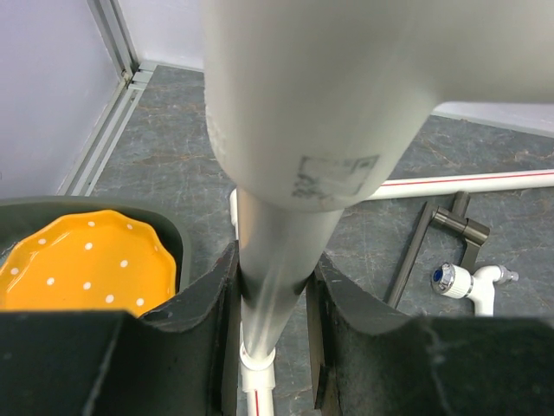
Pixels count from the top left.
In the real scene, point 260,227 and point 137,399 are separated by 50mm, point to point.
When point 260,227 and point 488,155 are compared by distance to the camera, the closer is point 260,227.
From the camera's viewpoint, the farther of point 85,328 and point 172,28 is point 172,28.
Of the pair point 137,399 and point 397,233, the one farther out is point 397,233.
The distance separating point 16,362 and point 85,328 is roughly 6mm.
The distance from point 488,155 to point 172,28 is 533mm.
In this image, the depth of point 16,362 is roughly 31mm.
